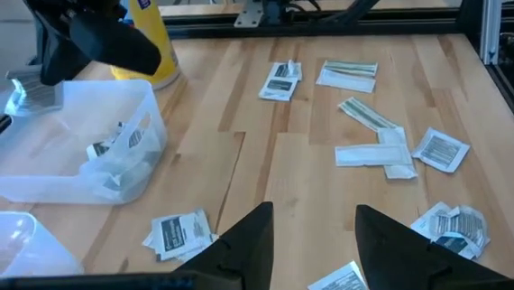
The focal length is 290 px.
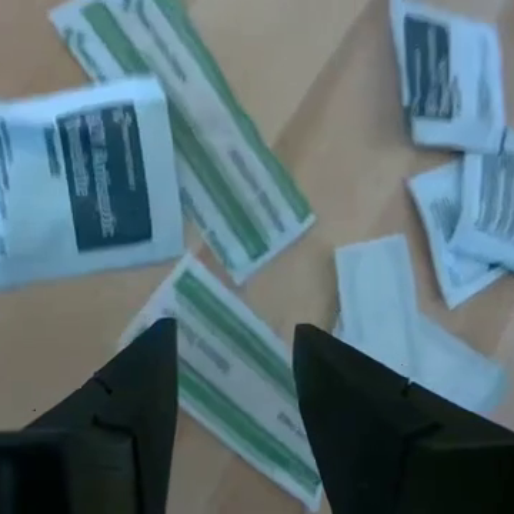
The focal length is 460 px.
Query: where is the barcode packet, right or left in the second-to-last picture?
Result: right
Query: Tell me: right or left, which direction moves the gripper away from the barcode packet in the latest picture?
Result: left
